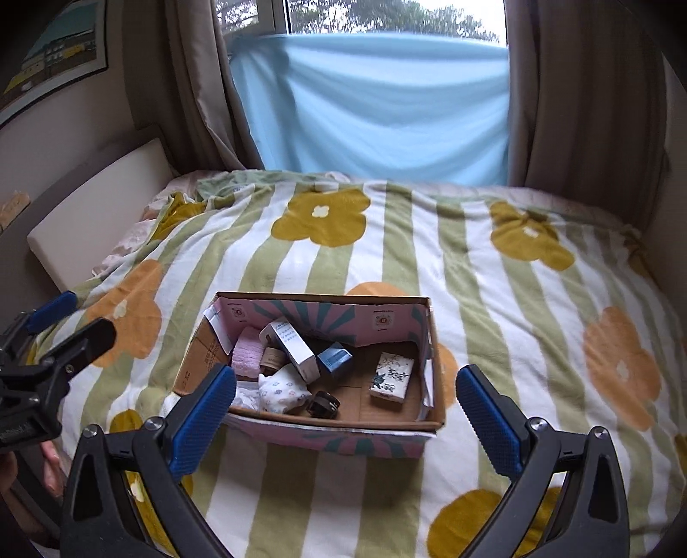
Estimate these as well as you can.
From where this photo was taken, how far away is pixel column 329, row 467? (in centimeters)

29.2 cm.

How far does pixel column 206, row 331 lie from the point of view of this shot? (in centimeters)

34.7 cm.

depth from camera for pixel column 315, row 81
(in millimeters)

785 mm.

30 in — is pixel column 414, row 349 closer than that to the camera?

Yes.

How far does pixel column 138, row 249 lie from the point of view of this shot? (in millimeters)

580 mm.

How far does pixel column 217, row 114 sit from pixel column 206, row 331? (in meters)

0.894 m.

